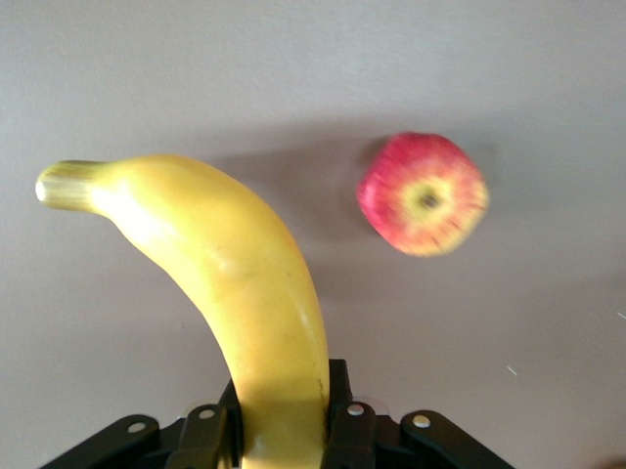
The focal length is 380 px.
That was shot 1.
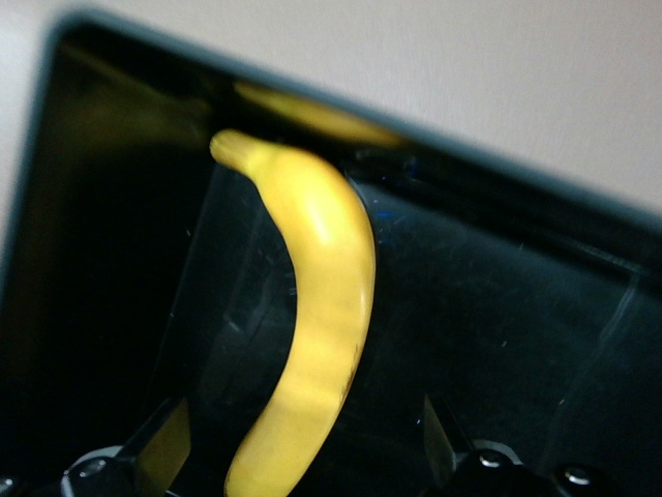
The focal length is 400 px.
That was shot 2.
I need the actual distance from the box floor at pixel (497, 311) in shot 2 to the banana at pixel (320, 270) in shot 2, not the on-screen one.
3.8 inches
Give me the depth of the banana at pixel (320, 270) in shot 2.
6.4 inches
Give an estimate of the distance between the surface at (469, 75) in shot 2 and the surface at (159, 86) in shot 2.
5.3 inches
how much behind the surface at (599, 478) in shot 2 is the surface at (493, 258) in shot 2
4.0 inches
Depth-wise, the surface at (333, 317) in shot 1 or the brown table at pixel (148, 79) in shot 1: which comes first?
the brown table at pixel (148, 79) in shot 1
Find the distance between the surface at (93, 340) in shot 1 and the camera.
12.4 inches
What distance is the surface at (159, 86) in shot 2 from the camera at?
5.8 inches
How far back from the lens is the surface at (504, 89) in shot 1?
9.2 inches
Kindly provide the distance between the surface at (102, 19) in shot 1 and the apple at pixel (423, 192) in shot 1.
8.7 inches
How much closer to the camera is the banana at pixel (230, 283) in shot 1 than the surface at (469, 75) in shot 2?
2.9 inches
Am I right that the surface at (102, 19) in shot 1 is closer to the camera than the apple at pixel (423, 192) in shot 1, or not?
no
